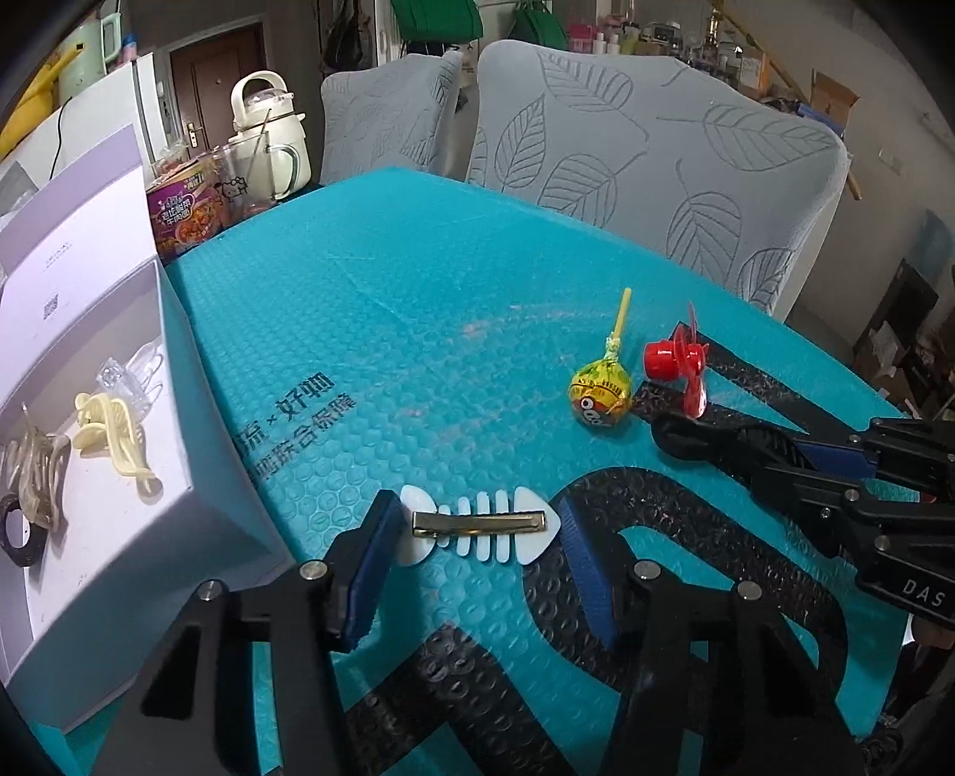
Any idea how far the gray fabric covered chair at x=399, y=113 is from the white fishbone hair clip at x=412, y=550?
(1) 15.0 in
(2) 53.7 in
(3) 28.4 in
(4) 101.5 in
(3)
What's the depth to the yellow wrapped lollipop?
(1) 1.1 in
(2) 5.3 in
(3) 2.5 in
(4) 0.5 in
(2)
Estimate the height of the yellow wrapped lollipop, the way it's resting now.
0.8 in
